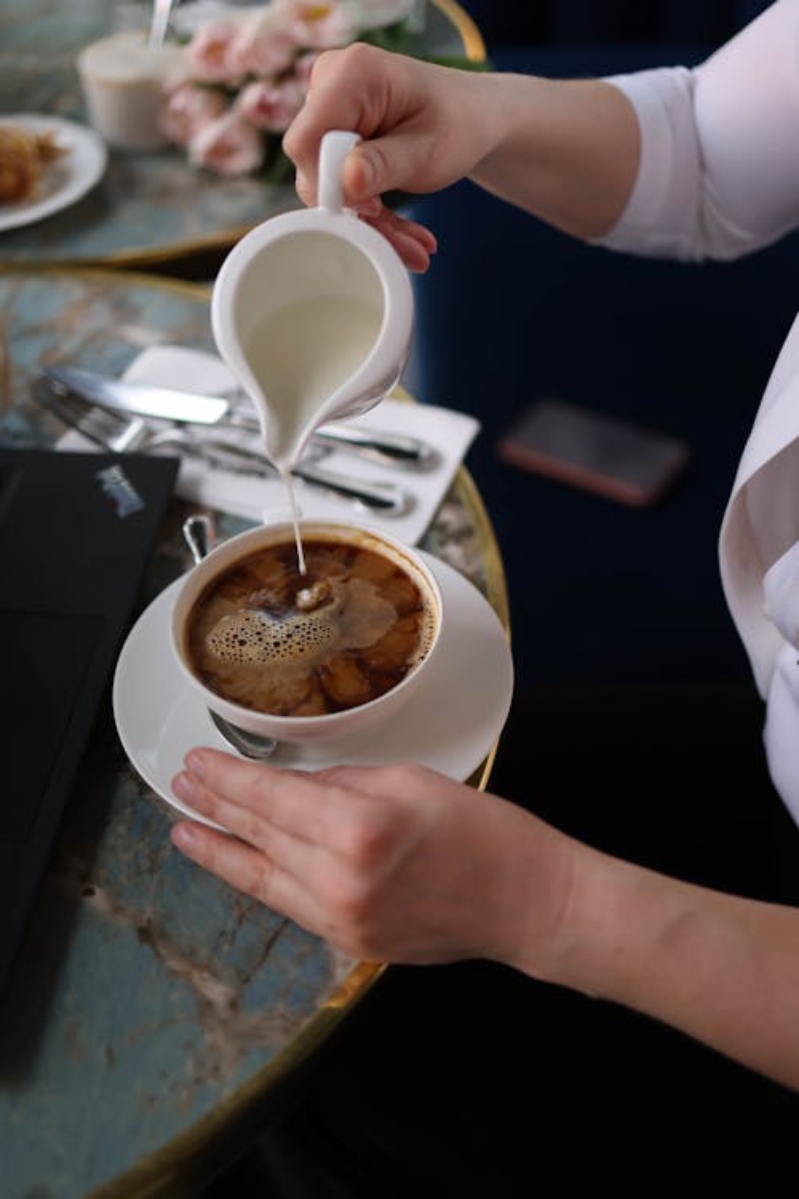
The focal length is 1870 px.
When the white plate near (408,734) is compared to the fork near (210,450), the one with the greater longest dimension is the fork.
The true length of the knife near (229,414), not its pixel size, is 19.6 cm.
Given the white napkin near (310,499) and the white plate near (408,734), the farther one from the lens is the white napkin.
